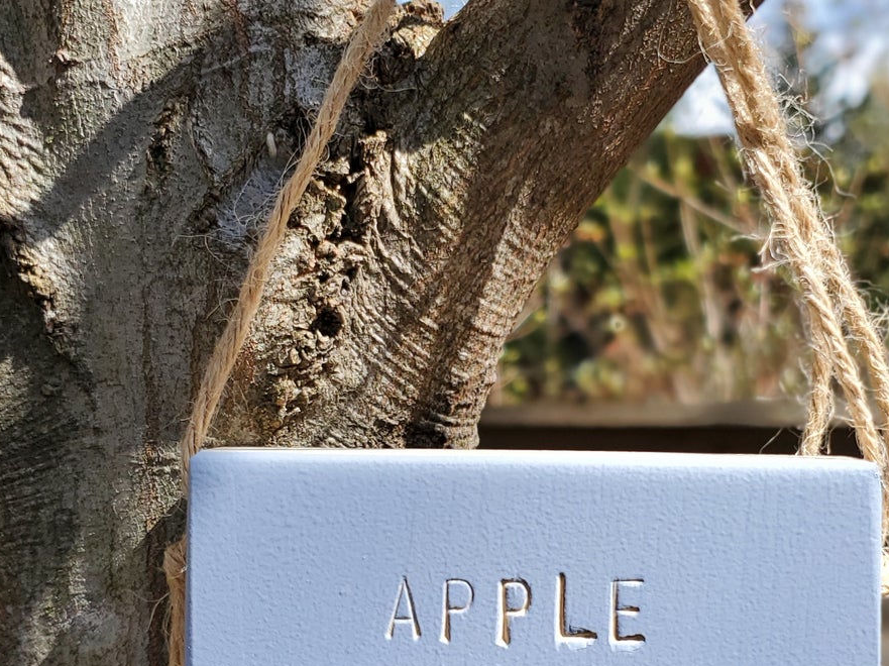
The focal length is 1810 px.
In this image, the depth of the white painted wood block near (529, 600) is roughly 39 centimetres.
